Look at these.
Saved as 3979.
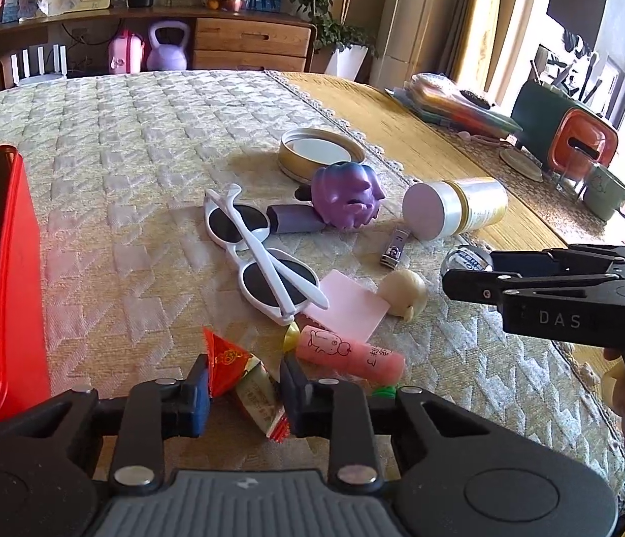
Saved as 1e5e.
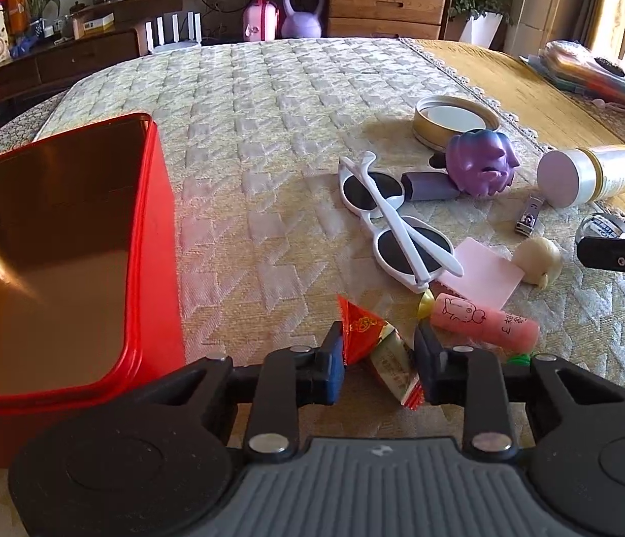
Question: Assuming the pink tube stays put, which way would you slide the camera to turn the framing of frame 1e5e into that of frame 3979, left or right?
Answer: right

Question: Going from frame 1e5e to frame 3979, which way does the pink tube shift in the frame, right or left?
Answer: left

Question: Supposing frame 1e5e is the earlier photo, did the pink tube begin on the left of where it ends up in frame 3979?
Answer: no

